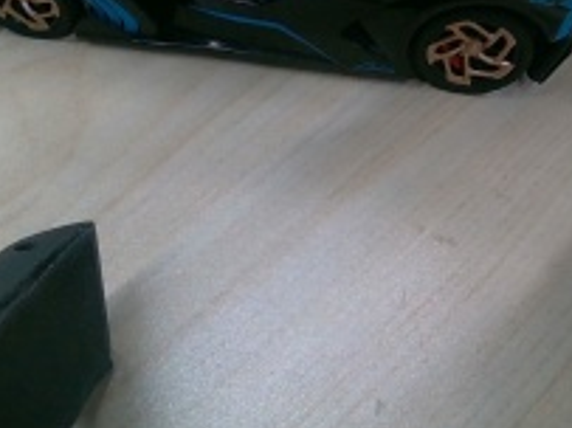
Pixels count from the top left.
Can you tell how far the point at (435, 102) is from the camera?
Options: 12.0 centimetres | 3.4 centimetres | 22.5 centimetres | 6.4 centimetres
12.0 centimetres
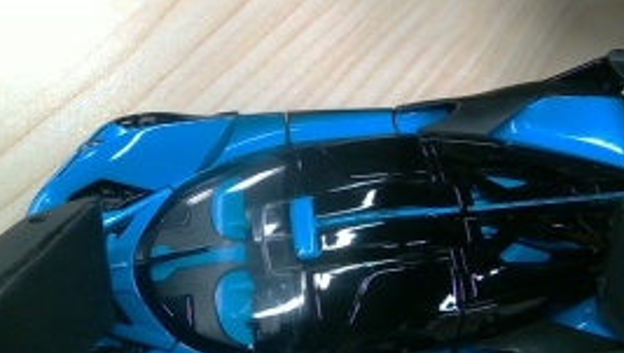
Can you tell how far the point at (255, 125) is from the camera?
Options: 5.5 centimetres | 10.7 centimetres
10.7 centimetres
